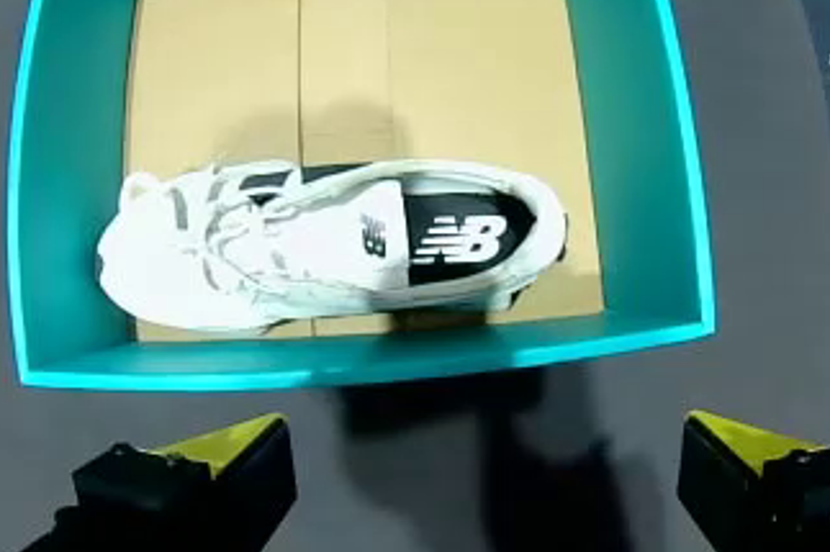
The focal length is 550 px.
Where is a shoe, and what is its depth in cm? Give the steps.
Location: (245, 247)
Edge pixels: (331, 169), (333, 318)
Apparent size = √((333 − 331)² + (318 − 169)²) = 149 px
Actual size ≈ 7.9 cm
Depth = focal length × actual size ÷ apparent size = 550 × 7.9 ÷ 149 = 29.2 cm
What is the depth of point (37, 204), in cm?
22.6
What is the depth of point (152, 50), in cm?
34.9
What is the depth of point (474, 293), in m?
0.29
